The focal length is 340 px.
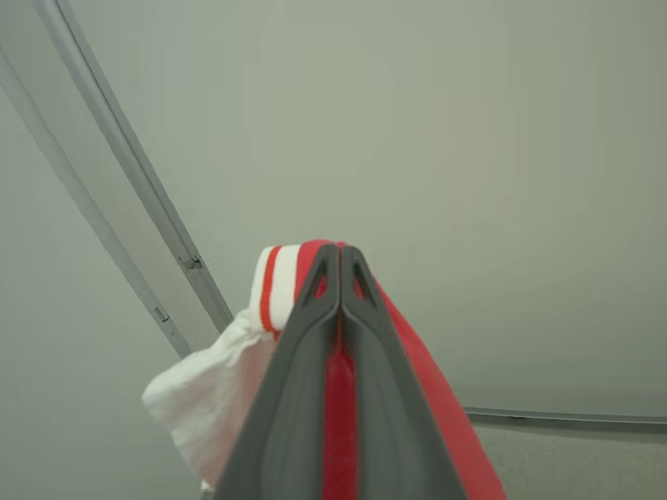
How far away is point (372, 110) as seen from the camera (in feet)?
1.07

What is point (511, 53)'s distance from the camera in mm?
292

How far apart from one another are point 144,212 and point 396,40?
341 mm

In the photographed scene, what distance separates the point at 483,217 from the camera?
0.39 metres

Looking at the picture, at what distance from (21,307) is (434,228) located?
59.4cm

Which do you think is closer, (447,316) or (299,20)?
(299,20)

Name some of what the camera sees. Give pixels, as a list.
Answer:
- red-and-white garment (210,396)

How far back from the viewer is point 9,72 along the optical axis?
318 millimetres

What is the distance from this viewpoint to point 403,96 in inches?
12.54

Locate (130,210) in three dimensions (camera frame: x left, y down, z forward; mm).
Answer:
(250, -49, 407)

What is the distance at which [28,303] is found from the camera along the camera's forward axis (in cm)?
48.2

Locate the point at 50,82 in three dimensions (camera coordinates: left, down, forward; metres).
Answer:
(0.289, -0.171, 0.323)

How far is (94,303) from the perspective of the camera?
0.50m

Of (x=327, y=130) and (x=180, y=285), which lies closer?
(x=327, y=130)

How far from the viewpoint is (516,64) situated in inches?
11.73

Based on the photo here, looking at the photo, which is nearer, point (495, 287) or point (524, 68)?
point (524, 68)

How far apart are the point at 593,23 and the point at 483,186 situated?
0.17m

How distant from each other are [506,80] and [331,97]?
162mm
